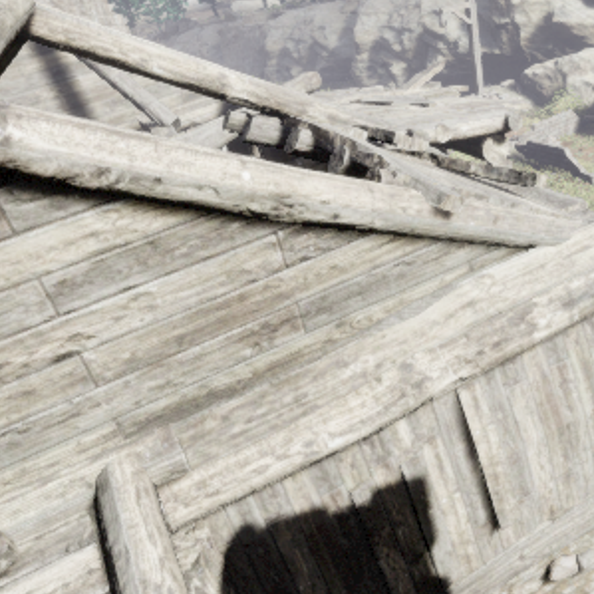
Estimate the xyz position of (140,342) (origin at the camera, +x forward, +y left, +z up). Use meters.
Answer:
(4.44, 1.05, -0.30)

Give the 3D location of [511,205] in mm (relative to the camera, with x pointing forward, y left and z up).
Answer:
(5226, -1830, 781)

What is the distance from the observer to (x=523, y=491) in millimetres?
6117

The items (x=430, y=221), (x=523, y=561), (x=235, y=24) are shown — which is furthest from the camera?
(x=235, y=24)

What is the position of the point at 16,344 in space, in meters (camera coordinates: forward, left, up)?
(4.14, 1.74, -0.29)

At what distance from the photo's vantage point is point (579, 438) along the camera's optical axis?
6.09 metres

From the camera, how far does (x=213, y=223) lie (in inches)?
166

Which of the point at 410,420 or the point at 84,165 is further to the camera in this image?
the point at 410,420

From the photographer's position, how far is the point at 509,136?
2334cm

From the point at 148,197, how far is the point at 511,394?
3680 millimetres

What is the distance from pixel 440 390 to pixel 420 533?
1.51 meters

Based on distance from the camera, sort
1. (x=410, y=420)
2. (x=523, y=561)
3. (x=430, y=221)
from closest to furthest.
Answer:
1. (x=430, y=221)
2. (x=410, y=420)
3. (x=523, y=561)

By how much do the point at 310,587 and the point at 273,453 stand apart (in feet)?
4.85

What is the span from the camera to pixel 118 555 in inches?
160

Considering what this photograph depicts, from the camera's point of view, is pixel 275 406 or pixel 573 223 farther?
pixel 573 223

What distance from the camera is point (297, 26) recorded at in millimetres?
40197

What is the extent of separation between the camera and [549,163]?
2003 cm

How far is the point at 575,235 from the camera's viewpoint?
5423mm

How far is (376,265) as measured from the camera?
4.86 meters

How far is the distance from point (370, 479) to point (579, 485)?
2.44 metres

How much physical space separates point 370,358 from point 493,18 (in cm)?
2610

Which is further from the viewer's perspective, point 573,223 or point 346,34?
point 346,34

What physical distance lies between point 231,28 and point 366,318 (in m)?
47.1
